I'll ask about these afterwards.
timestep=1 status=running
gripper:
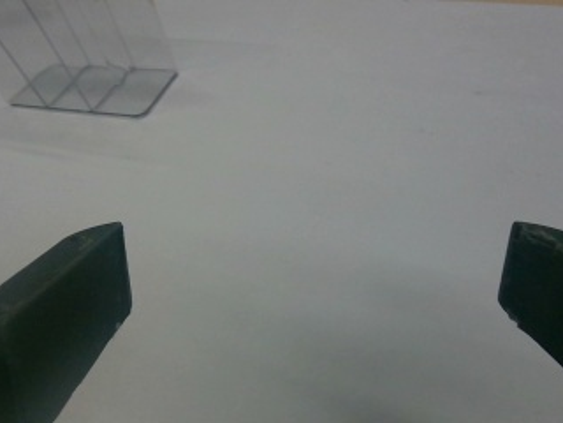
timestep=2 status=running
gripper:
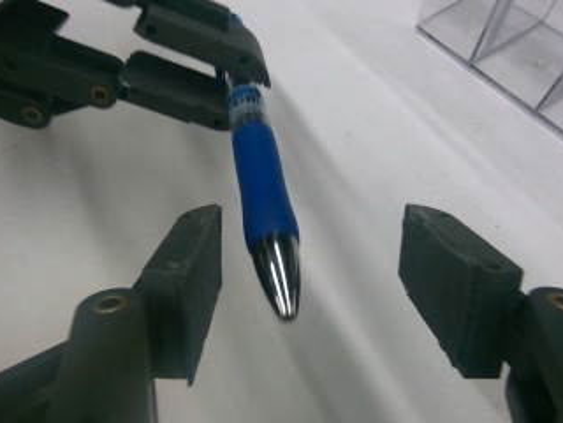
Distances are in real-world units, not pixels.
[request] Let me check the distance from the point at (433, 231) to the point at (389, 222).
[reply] The distance is about 8.1 centimeters.
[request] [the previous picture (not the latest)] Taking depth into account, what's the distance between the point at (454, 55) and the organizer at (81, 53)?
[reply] They're about 24.7 centimeters apart.
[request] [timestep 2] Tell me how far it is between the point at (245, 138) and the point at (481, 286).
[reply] Estimated: 7.2 centimeters.
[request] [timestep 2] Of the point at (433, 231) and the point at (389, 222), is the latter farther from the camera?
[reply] Yep.
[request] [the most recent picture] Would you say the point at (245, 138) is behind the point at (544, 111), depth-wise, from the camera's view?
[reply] Nope.
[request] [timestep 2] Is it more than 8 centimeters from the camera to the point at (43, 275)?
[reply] Yep.
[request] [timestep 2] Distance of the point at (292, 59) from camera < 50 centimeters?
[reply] Yep.
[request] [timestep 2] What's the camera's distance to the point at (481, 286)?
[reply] The camera is 7.0 centimeters from the point at (481, 286).
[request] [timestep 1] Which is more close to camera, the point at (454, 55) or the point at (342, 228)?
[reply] The point at (342, 228), it seems.
